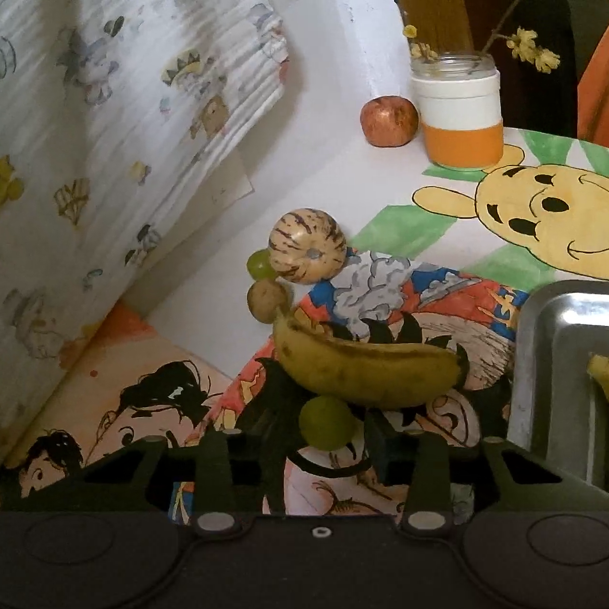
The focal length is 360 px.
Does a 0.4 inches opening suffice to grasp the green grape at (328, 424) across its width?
No.

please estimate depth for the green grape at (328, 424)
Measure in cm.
15.6 centimeters.

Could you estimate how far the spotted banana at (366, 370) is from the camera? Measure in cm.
15.5 centimeters.

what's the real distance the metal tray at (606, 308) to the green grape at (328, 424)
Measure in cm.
15.9 centimeters.

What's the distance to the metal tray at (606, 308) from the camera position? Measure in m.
0.148 meters.

